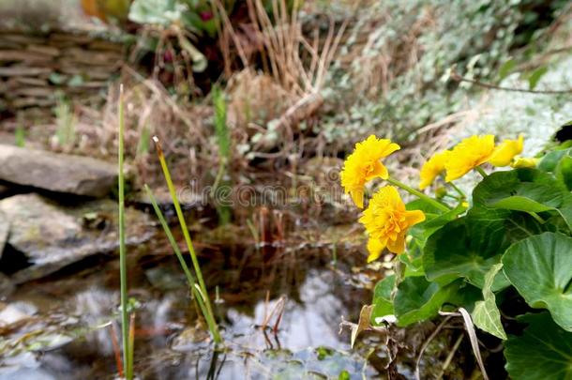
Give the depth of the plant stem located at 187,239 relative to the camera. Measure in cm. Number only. 47.9
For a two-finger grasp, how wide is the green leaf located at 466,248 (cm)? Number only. 7.0
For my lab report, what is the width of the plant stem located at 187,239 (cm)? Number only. 0.5
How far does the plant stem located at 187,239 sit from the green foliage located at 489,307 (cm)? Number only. 24.0
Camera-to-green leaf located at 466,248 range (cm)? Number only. 40.2
